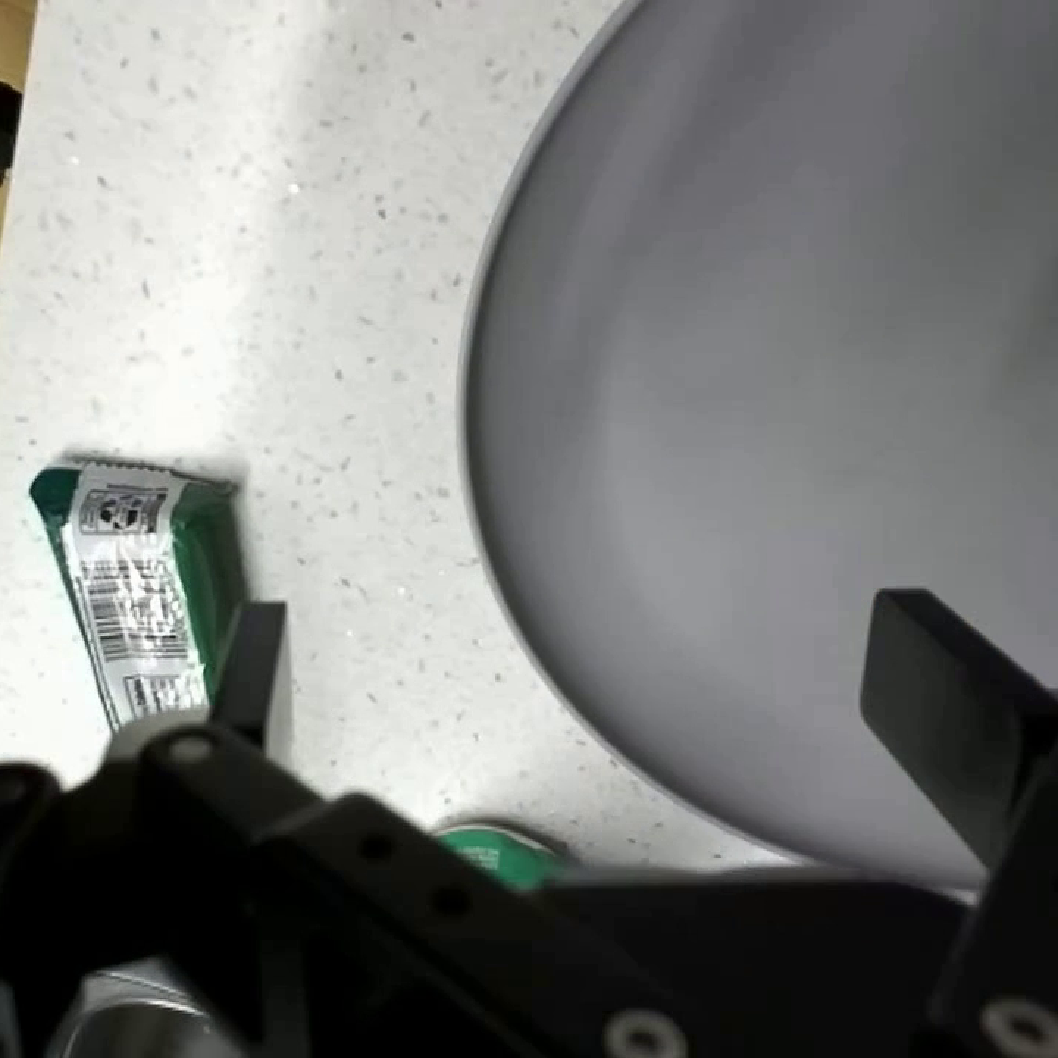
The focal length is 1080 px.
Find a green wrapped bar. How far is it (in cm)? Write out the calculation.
Location: (131, 588)
Edges: (74, 606), (239, 550)
Size in the image = √((239 - 74)² + (606 - 550)²) = 174 px
Real size ≈ 4.8 cm
Depth = focal length × real size / size in the image = 1080 × 4.8 / 174 = 29.8 cm
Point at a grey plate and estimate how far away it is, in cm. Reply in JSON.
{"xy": [748, 368], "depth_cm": 25.1}
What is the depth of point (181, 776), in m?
0.111
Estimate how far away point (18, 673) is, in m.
0.347
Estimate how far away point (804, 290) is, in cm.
24.1
